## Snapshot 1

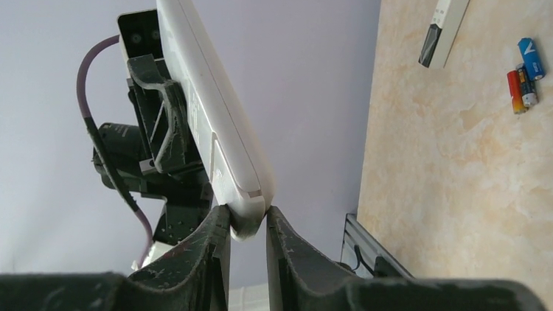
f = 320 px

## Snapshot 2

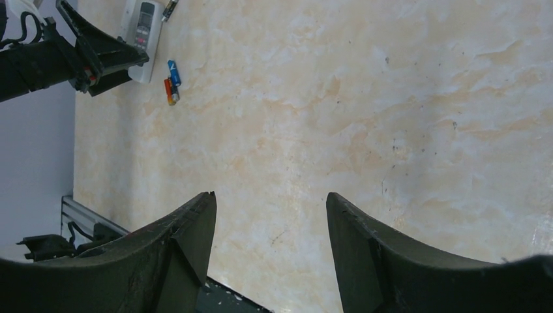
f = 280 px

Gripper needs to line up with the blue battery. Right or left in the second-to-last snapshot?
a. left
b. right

b

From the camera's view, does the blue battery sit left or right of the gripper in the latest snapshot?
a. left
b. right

a

